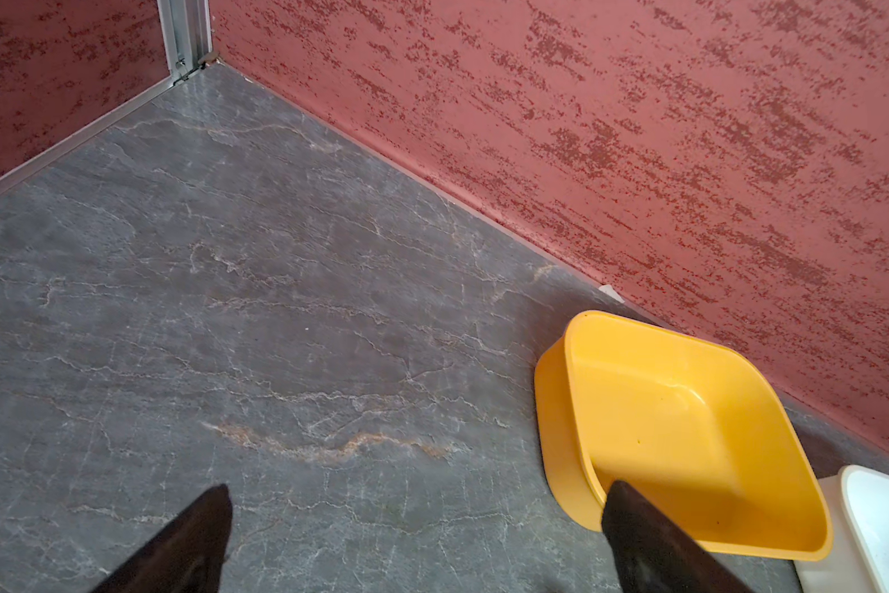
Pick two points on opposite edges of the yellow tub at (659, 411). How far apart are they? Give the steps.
Real size ≈ 24.6 cm
Edges: (537, 410), (805, 457)
Apparent size = √((805 - 537)² + (457 - 410)²) = 272 px
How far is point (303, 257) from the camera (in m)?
0.337
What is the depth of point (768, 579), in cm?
33.6
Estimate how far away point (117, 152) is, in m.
0.323
